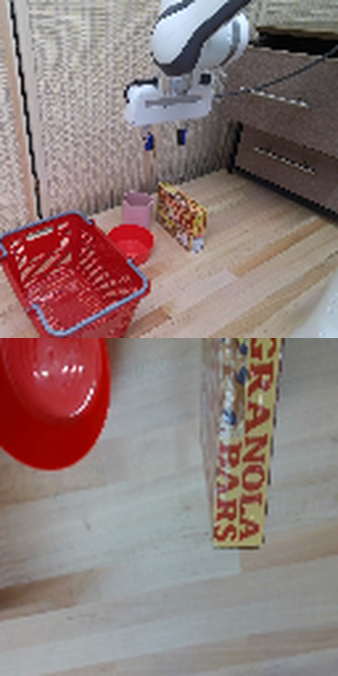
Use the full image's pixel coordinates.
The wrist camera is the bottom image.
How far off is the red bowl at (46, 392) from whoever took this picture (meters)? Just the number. 0.334
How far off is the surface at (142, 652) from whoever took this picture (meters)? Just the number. 0.438
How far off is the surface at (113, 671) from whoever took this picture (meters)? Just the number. 0.447
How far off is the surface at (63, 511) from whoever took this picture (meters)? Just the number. 0.370
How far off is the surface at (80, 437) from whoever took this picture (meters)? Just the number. 0.324
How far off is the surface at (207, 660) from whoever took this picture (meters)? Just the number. 0.445
